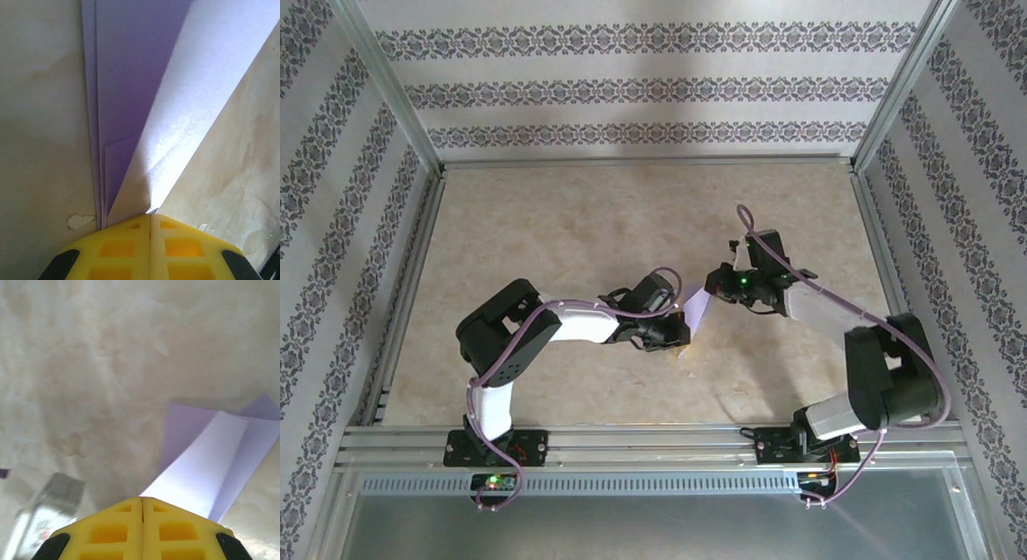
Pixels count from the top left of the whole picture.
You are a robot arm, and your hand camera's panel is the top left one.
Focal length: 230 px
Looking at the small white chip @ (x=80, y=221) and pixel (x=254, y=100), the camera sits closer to the small white chip @ (x=80, y=221).
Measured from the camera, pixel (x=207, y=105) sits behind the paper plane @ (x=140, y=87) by 2.5 centimeters.
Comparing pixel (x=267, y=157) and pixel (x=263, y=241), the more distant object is pixel (x=263, y=241).
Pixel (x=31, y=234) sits 6.3 centimeters from the camera.
